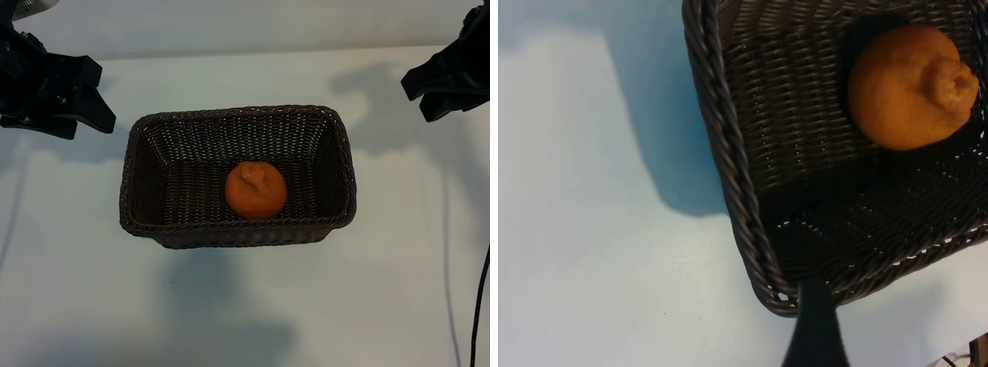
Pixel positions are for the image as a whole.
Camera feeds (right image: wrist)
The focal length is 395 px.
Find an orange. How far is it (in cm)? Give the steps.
Position in the image: (911, 87)
Edges: (874, 38), (942, 139)
Apparent span = √((942 - 874)² + (139 - 38)²) = 122 px
Actual span ≈ 9.1 cm
Depth = focal length · actual span / apparent span = 395 · 9.1 / 122 = 29.5 cm
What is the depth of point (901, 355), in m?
0.423
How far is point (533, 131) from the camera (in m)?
0.259
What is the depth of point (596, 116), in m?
0.272
